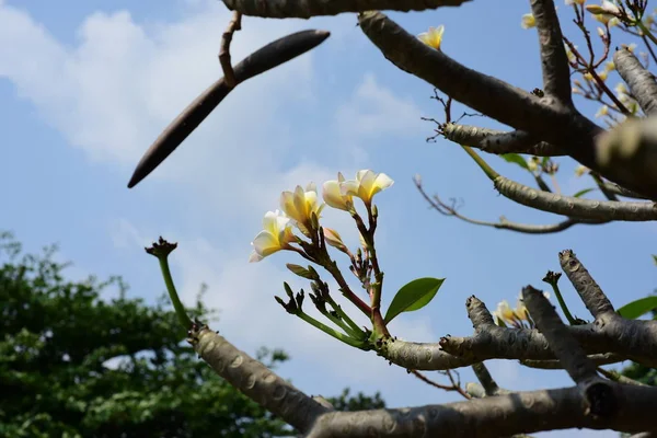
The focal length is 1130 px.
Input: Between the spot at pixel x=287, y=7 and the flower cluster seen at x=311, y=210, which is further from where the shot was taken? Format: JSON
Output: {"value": "flower cluster seen at x=311, y=210"}
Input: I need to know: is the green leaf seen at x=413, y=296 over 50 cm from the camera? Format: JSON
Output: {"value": true}
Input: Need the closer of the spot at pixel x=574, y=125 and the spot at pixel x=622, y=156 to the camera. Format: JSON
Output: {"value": "spot at pixel x=622, y=156"}
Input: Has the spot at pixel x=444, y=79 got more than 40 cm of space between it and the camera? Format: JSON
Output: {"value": true}
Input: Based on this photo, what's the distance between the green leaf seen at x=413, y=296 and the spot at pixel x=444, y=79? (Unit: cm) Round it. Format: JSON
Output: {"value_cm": 35}
